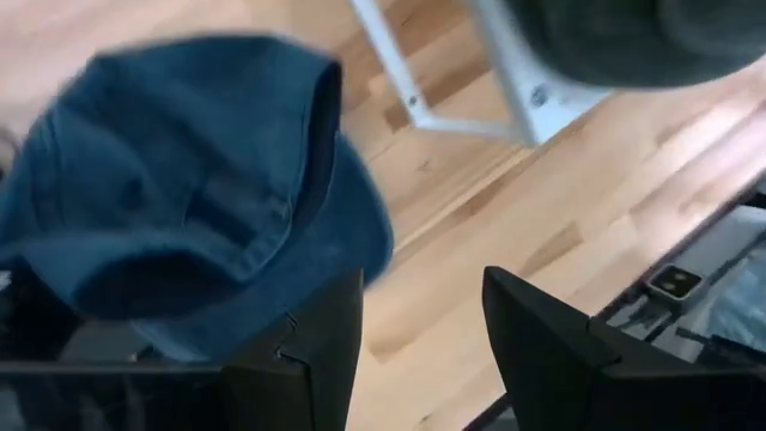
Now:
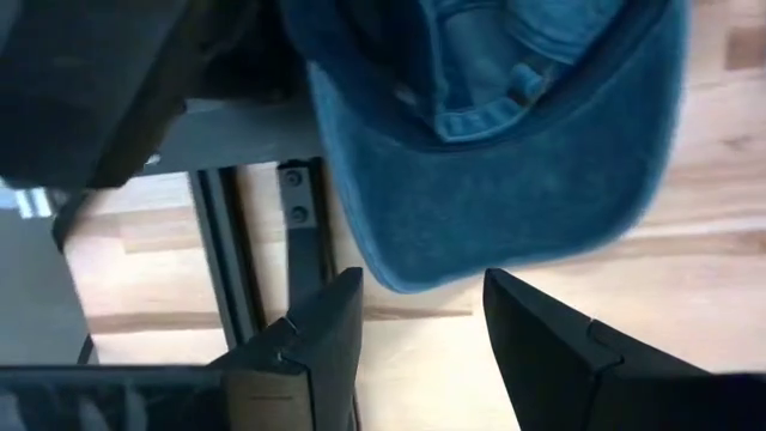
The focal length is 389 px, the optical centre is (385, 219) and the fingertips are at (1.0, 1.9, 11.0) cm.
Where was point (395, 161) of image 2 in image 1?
[222, 314]
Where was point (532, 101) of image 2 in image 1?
[290, 218]
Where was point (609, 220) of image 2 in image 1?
[381, 251]
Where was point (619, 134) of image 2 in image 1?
[353, 208]
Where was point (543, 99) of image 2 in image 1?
[296, 213]
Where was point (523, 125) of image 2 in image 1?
[293, 233]
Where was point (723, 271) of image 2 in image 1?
[458, 235]
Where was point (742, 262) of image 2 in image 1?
[465, 224]
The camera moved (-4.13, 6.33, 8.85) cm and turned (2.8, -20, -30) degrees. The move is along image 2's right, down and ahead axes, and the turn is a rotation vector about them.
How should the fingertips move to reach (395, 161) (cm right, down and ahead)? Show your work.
In image 1: (222, 314)
Lens distortion: small
Without the rotation = (222, 314) rotated by (-2.8, 20, 30) degrees = (333, 270)
Shift in y = 270 - 161 = 109 px
Pixels from centre = 270 - 219 = 51 px
Depth = (focal length * move down - pixels from centre * move ahead) / shift = (389 * 6.33 - 51 * 8.85) / 109 = (2462.37 - 451.35) / 109 = 2011.02 / 109 = 18.4 cm
Right of the camera = (x - centre x) * depth / focal length = (395 - 385) * 18.4 / 389 = 0.5 cm
Down from the camera = (y - centre y) * depth / focal length = (161 - 219) * 18.4 / 389 = -2.7 cm
From the fingertips = (right, down, depth) - fingertips = (0.5, -2.7, 18.4) - (1.0, 1.9, 11.0) = (-0.5, -4.6, 7.4) cm
Would the fingertips close on that exact spot? no
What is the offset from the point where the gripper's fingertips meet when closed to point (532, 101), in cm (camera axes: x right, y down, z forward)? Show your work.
In image 1: (290, 218)
Lens distortion: small
Without the rotation = (290, 218) rotated by (-2.8, 20, 30) degrees = (430, 224)
Shift in y = 224 - 101 = 123 px
Pixels from centre = 224 - 219 = 5 px
Depth = (focal length * move down - pixels from centre * move ahead) / shift = (389 * 6.33 - 5 * 8.85) / 123 = (2462.37 - 44.25) / 123 = 2418.12 / 123 = 19.7 cm
Right of the camera = (x - centre x) * depth / focal length = (532 - 385) * 19.7 / 389 = 7.4 cm
Down from the camera = (y - centre y) * depth / focal length = (101 - 219) * 19.7 / 389 = -6.0 cm
From the fingertips = (right, down, depth) - fingertips = (7.4, -6.0, 19.7) - (1.0, 1.9, 11.0) = (6.4, -7.9, 8.7) cm
Would the fingertips close on that exact spot? no
